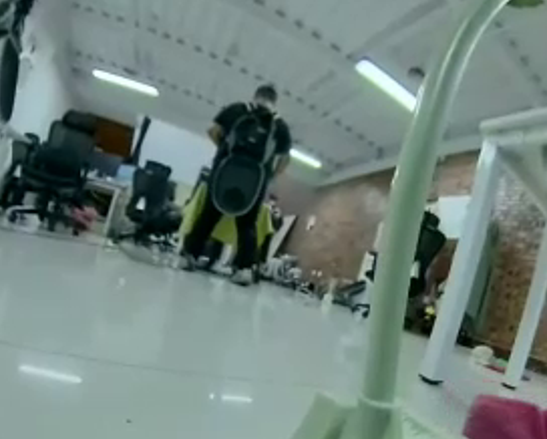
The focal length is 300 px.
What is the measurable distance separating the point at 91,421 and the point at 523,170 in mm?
1085

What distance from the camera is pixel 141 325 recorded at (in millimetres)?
609

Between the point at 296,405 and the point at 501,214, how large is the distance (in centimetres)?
333.0

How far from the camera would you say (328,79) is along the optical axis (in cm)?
425.2

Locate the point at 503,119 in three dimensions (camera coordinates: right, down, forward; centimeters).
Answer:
(59.0, -31.7, 70.3)

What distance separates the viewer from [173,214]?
4810mm

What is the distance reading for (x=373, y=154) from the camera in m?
5.586

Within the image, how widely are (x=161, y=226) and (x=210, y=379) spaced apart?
4.556 m

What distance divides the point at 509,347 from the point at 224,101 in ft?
19.457

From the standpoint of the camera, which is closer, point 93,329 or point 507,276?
point 93,329

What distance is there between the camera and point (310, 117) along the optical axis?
17.742 feet

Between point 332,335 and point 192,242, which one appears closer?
point 332,335

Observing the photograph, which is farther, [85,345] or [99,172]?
[99,172]

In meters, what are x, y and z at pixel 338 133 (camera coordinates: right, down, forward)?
(1.094, -1.546, 5.529)

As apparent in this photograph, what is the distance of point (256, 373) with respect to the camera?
0.473 meters

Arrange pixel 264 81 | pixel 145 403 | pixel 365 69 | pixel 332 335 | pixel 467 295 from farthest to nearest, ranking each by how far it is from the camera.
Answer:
pixel 264 81, pixel 365 69, pixel 332 335, pixel 467 295, pixel 145 403

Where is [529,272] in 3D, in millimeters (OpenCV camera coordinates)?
(2336, 351, 2169)

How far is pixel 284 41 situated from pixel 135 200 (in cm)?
266.1

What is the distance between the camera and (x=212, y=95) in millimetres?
5882

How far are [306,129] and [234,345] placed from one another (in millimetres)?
5627

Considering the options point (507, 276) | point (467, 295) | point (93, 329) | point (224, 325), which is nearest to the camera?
point (93, 329)

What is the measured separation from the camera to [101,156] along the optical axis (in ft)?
16.217

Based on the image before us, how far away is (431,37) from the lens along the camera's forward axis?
282.1cm
